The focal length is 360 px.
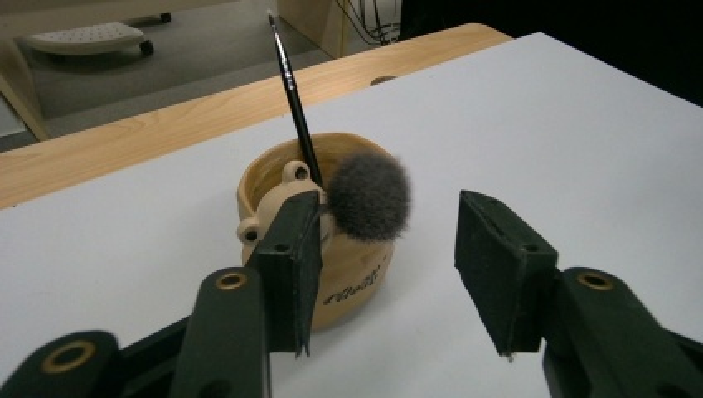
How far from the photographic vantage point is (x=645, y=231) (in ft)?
0.86

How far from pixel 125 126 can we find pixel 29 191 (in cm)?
9.2

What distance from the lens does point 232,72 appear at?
60.40 inches

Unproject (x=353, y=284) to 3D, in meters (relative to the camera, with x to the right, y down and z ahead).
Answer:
(0.001, 0.041, 0.175)

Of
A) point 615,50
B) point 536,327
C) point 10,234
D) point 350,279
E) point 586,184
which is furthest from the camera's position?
point 615,50

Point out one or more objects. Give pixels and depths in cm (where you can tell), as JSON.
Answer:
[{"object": "pot", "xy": [332, 249]}, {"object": "thin brush", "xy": [290, 92], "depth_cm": 17.8}, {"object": "fluffy brush", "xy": [370, 198], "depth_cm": 9.2}]

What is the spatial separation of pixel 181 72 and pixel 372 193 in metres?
1.67

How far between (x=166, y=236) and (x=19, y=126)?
4.194ft

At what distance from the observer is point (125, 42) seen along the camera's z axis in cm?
144.7

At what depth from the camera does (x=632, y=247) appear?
0.25m

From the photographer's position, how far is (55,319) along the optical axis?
0.629 ft

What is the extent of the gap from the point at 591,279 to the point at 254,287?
6.3cm

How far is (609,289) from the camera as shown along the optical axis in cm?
6.4

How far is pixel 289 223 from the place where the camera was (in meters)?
0.08

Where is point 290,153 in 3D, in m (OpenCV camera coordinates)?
(-0.031, -0.024, 0.185)

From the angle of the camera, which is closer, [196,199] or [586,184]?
[196,199]

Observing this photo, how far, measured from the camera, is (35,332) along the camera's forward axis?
186 millimetres

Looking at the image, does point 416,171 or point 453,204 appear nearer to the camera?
point 453,204
